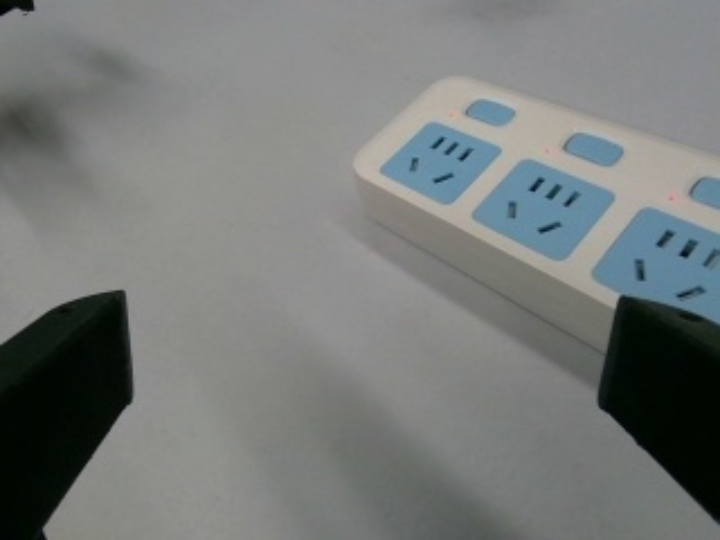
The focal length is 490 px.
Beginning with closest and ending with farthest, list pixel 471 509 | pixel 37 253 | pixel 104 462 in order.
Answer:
pixel 471 509
pixel 104 462
pixel 37 253

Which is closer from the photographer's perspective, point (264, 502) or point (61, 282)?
point (264, 502)

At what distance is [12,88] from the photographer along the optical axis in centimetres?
36.3

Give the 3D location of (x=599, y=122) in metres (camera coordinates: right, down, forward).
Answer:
(0.087, -0.054, 0.187)

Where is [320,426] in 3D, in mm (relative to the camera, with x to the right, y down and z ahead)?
(-14, 55, 171)

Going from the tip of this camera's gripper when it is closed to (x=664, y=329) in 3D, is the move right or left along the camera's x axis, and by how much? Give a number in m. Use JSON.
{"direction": "right", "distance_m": 0.049}

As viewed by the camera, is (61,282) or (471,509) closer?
(471,509)

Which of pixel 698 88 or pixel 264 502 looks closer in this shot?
pixel 264 502

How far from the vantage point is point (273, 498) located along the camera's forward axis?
0.159m

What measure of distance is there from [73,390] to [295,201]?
0.173 meters

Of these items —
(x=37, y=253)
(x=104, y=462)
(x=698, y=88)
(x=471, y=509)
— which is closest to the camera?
(x=471, y=509)

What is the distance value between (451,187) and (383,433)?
0.295ft

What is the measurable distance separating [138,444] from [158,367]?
3.1cm

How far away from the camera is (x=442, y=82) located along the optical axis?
0.715ft

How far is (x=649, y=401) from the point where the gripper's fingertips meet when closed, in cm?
5.9

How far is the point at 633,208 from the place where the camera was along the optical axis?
0.537 feet

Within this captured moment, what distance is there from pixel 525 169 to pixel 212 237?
140 mm

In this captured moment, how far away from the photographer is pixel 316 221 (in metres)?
0.223

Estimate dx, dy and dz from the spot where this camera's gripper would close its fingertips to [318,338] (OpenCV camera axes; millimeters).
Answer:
(-15, 20, 77)

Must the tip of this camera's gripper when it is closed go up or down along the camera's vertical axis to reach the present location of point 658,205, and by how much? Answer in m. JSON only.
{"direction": "up", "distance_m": 0.027}

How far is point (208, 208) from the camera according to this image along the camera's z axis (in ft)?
0.794

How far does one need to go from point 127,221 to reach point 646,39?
0.905 ft

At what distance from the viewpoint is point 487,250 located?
6.69 inches

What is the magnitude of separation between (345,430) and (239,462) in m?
0.039

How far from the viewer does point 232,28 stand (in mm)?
340

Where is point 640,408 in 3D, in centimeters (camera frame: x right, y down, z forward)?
(4.7, 2.3, 8.6)

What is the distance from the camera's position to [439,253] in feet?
0.632
